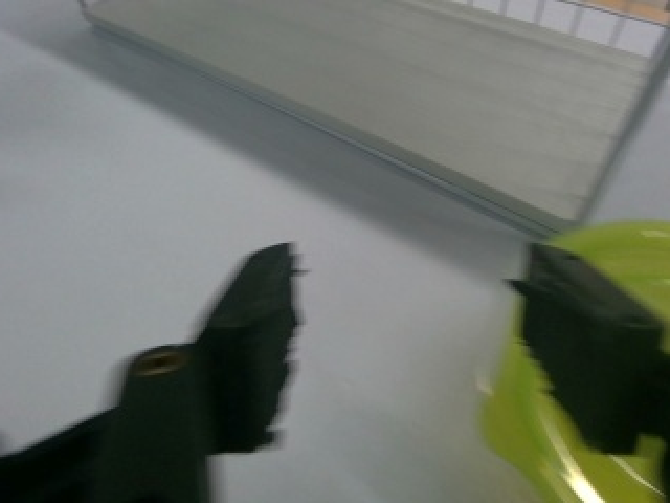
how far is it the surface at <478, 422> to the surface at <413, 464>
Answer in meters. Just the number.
0.029

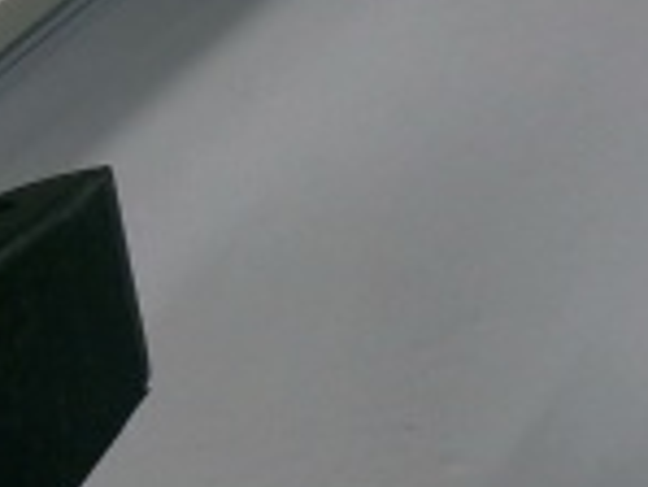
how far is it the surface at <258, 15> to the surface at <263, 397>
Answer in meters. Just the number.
0.098

